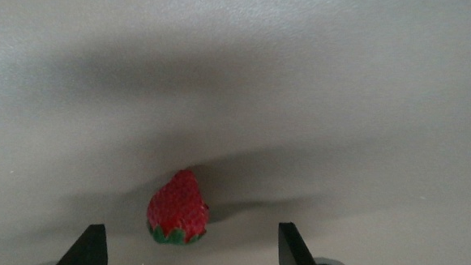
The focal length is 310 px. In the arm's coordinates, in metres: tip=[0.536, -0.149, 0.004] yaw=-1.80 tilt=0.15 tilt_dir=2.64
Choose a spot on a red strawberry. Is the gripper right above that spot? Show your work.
Red strawberry: pixel (177, 215)
Spot straight below the gripper: (192, 232)
Error right in the picture ≈ -0.007 m
Error up in the picture ≈ 0.011 m
Picture right, in the arm's axes = (cos(yaw), sin(yaw)) = (cos(-1.80), sin(-1.80)) = (-0.227, -0.974)
Picture up, in the arm's axes = (-sin(yaw), cos(yaw)) = (0.974, -0.227)
Move = error right × picture right + error up × picture up = -0.007 × (-0.227, -0.974) + 0.011 × (0.974, -0.227) = (0.012, 0.004) m
Goal = tip + move = (0.536, -0.149) + (0.012, 0.004) = (0.548, -0.145) m
Length of the move = √(0.012² + 0.004²) = 0.013 m
Lined up (within 0.02 m)? 0.013 < 0.02, so yes
